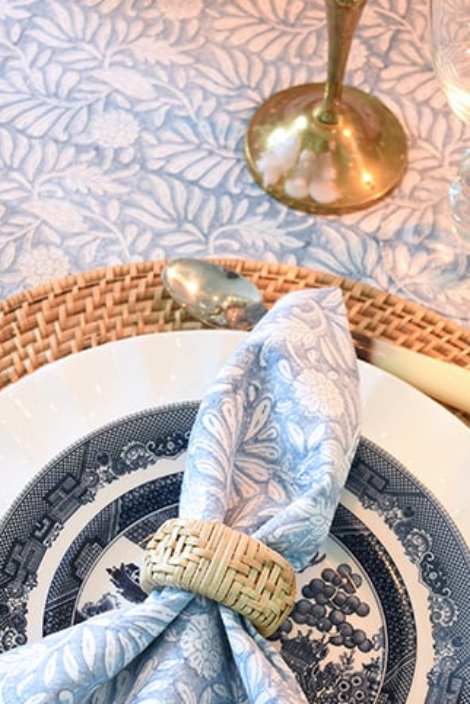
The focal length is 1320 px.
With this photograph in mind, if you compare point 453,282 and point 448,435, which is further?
point 453,282

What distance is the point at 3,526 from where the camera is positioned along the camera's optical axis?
21.4 inches

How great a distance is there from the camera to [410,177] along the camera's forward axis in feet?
2.53

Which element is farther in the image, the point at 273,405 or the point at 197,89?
the point at 197,89

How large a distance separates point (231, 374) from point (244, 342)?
0.02 meters

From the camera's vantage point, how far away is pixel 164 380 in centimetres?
61

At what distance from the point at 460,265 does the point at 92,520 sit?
283mm

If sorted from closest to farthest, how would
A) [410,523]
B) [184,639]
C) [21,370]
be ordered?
[184,639], [410,523], [21,370]

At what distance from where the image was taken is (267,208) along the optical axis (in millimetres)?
754

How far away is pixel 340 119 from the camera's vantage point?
763 mm

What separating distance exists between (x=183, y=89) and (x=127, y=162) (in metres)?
0.07

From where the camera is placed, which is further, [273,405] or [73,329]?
[73,329]

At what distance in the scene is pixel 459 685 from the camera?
507 millimetres

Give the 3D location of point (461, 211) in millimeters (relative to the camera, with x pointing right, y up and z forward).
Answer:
(126, 78, 745)

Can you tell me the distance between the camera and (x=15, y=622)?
1.72 feet

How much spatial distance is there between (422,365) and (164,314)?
5.3 inches

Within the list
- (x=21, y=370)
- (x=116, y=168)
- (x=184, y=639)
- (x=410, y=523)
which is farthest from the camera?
(x=116, y=168)

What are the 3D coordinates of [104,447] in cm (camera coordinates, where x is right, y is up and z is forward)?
(-6, -4, 57)

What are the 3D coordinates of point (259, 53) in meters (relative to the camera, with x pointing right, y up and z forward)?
(0.01, 0.18, 0.82)

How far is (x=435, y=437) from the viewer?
60 centimetres

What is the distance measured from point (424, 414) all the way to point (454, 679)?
0.14 meters

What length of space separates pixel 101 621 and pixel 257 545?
0.21 feet

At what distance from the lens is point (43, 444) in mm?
590
